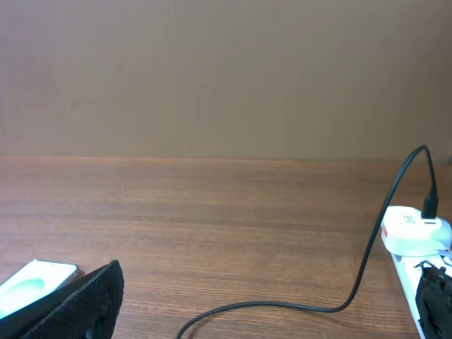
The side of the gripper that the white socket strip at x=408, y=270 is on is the right.
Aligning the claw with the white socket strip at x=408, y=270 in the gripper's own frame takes 0.143 m to the right and 0.160 m down.
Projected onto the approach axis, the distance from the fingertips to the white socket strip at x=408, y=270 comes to 0.176 m.
